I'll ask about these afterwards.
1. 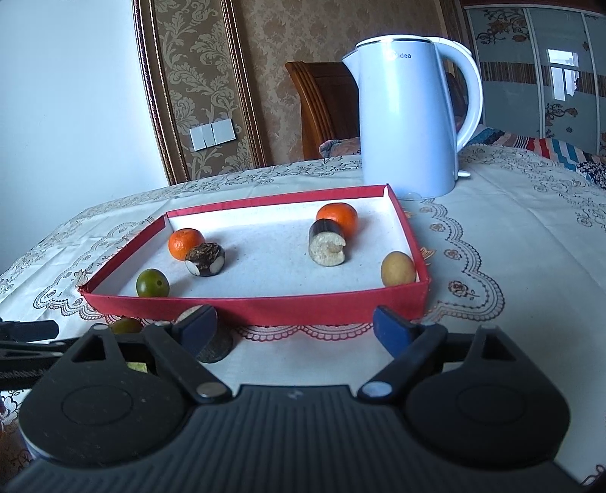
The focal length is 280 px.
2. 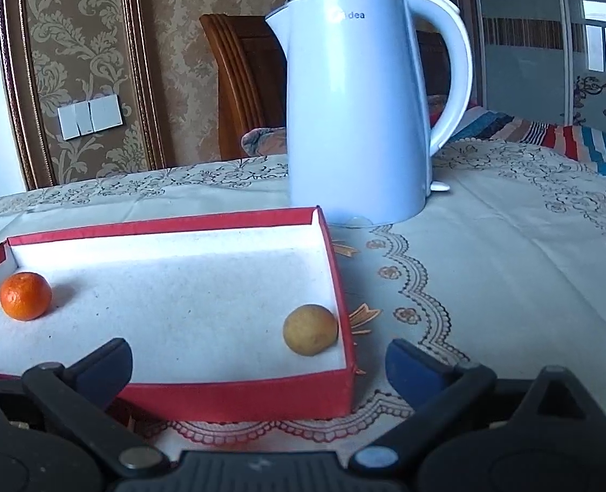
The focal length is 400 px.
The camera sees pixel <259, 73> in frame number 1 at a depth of 108.1 cm.
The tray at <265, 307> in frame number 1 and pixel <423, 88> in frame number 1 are 33.4 cm apart.
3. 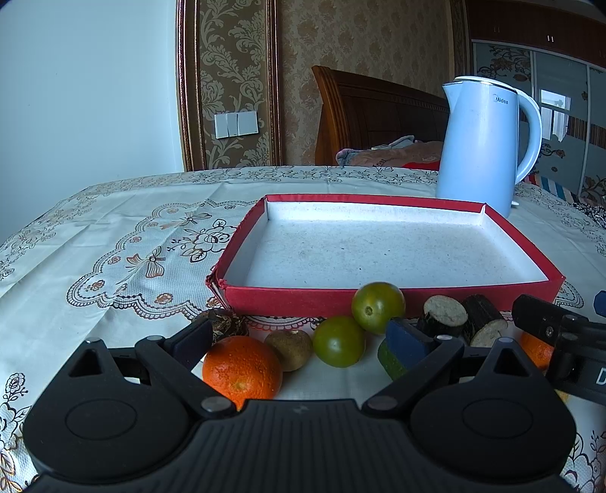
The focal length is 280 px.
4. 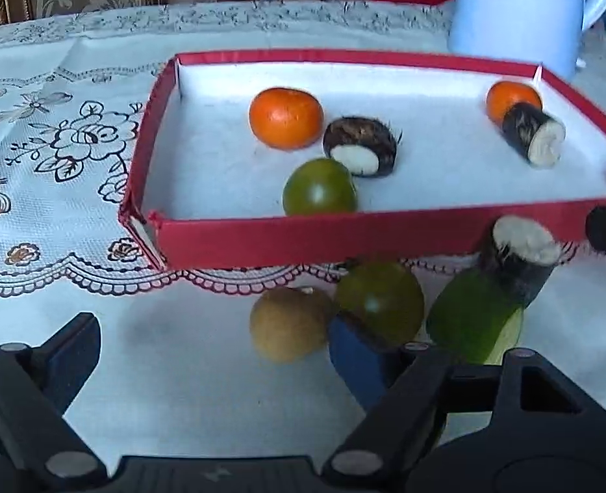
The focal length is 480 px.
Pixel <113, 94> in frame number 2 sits 95.2 cm from the camera.
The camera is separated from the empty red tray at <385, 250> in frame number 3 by 29.9 cm.
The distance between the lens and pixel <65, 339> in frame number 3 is 17.5 cm.
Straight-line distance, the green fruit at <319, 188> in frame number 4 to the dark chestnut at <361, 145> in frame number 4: 5.7 cm.
